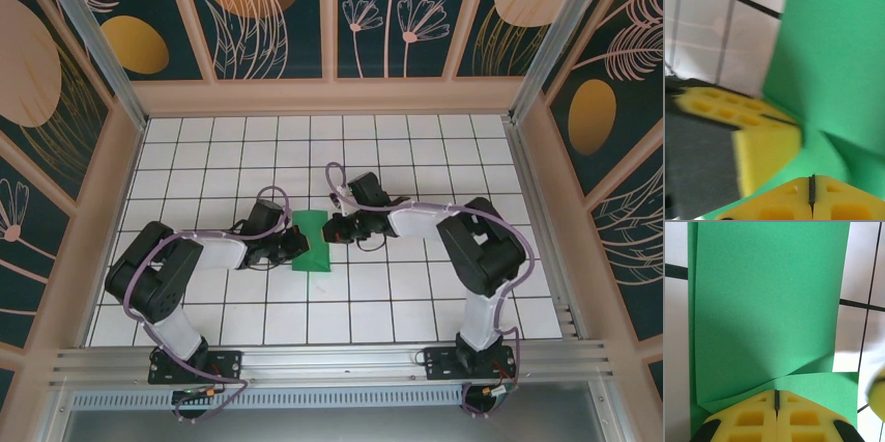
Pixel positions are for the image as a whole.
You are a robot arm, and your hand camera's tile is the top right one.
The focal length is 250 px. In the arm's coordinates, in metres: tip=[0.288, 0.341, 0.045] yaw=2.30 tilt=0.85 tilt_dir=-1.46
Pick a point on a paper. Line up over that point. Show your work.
Paper: at (878, 36)
Where the gripper would land: (862, 170)
Offset right in the picture ≈ 0.011 m
Offset up in the picture ≈ 0.059 m
Picture right, in the arm's axes = (cos(yaw), sin(yaw)) = (cos(2.30), sin(2.30)) = (-0.666, 0.746)
Picture up, in the arm's axes = (-sin(yaw), cos(yaw)) = (-0.746, -0.666)
Move = offset right · picture right + offset up · picture up = 0.011 · (-0.666, 0.746) + 0.059 · (-0.746, -0.666) = (-0.051, -0.031) m
Target = tip + move = (0.288, 0.341) + (-0.051, -0.031) = (0.237, 0.310) m
Length of the move = √((-0.051)² + (-0.031)²) = 0.060 m
Lined up already (within 0.02 m)? 0.060 ≥ 0.02, so no
